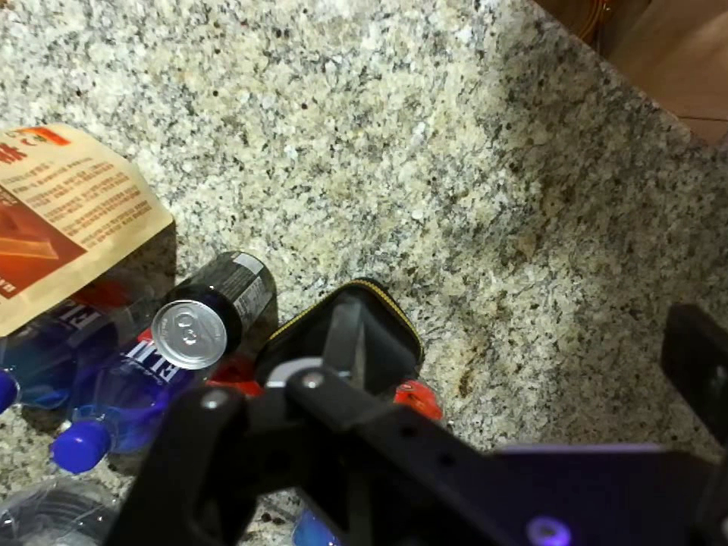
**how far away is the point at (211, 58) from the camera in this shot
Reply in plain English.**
Depth: 474 millimeters.

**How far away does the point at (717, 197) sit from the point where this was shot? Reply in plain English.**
About 463 millimeters.

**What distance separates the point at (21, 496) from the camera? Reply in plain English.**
Estimated at 509 millimeters.

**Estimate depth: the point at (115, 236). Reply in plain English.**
It's roughly 436 millimeters from the lens.

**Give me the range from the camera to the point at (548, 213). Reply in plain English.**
Approximately 483 millimeters.

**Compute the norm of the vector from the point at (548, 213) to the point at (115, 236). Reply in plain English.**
Close to 353 millimeters.

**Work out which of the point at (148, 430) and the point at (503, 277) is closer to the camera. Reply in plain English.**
the point at (148, 430)

